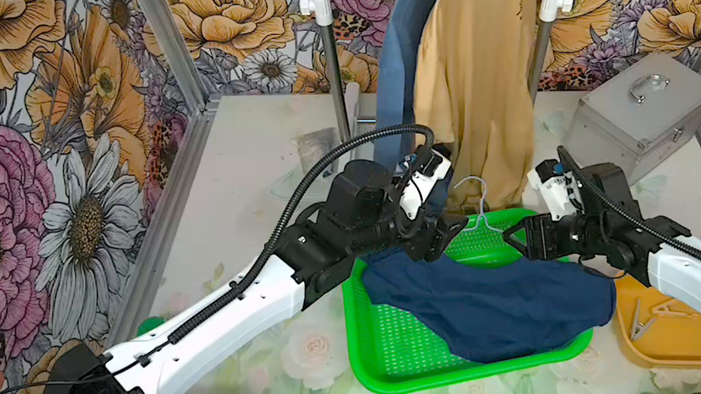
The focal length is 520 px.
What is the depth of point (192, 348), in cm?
45.5
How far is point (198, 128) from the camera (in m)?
1.214
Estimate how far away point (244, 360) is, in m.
0.850
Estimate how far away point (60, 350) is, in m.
0.800
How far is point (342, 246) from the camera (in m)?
0.599
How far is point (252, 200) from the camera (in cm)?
104.3
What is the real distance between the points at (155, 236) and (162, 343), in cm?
66.5
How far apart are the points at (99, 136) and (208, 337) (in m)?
0.596
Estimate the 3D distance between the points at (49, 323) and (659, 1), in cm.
124.1
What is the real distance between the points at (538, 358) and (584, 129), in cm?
47.0
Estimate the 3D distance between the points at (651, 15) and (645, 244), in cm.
67.7
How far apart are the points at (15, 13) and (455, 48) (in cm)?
61.1
